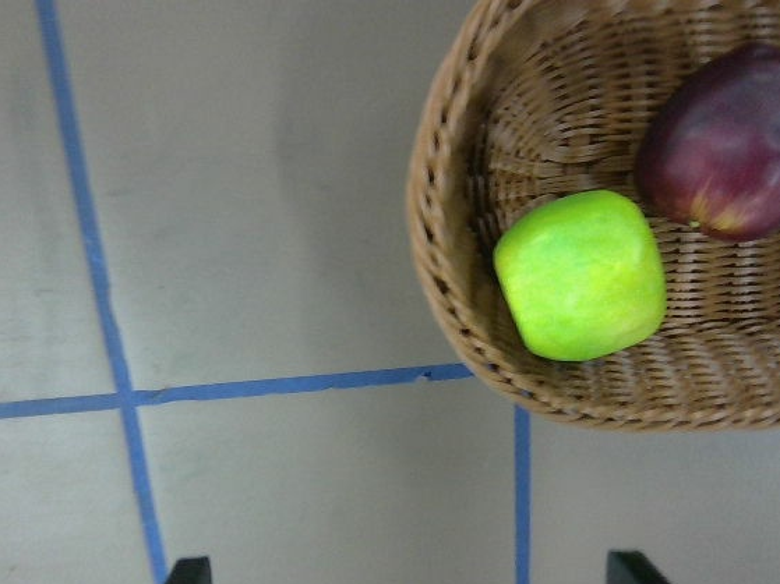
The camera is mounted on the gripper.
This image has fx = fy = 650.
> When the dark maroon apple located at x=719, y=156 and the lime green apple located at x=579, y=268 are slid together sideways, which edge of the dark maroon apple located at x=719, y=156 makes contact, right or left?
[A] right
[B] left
[B]
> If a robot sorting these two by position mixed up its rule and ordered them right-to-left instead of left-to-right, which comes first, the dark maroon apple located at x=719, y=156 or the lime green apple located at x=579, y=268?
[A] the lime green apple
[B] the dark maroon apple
[B]
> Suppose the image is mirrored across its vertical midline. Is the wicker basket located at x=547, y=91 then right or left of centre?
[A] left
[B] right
[A]
